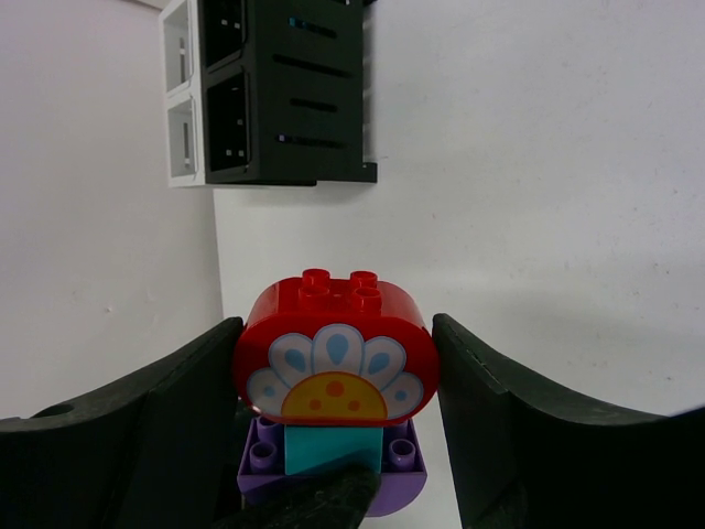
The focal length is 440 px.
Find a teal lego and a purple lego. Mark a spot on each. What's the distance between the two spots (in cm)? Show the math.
Teal lego: at (314, 449), depth ≈ 13.8 cm
Purple lego: at (260, 474), depth ≈ 14.2 cm
Difference in the image plane ≈ 2.1 cm
Depth difference = 14.2 - 13.8 = 0.4 cm
Straight-line distance = √(difference in the image plane² + depth difference²) = √(2.1² + 0.4²) = 2.1 cm
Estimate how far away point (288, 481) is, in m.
0.142
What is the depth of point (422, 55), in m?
0.369
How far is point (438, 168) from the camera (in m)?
0.369
